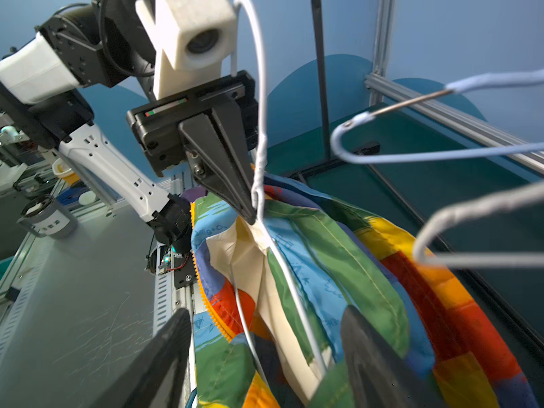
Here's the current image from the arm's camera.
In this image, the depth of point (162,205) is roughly 46 cm.
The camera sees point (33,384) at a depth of 44 cm.
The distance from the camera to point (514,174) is 55 cm.
